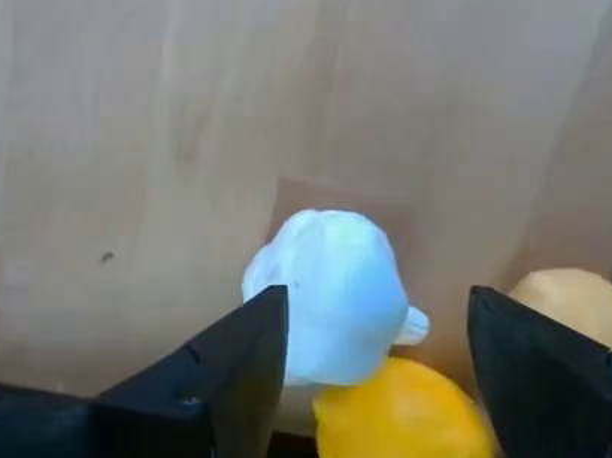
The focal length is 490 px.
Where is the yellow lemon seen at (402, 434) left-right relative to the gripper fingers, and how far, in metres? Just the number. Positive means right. 0.018
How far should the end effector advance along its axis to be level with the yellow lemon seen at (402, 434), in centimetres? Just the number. 3.3
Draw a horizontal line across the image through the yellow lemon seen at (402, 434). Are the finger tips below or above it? above
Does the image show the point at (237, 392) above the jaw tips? no
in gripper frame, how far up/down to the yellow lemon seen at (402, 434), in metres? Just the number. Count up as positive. -0.069
